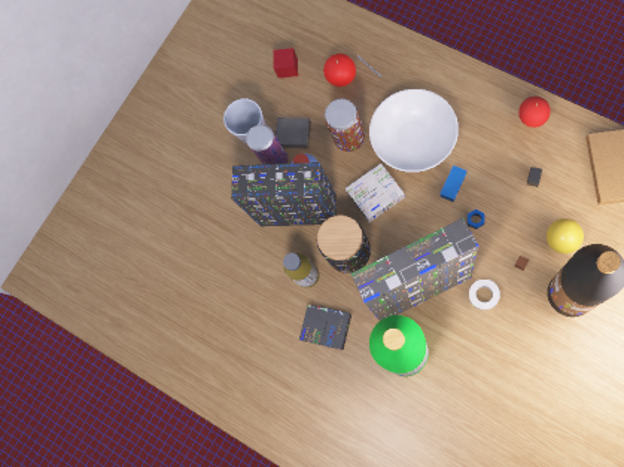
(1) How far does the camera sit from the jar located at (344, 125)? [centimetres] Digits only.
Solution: 128
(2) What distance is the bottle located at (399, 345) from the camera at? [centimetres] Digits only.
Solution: 98
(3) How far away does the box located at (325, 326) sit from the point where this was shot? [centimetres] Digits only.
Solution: 130
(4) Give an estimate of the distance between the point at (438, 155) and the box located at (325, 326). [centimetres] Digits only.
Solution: 40
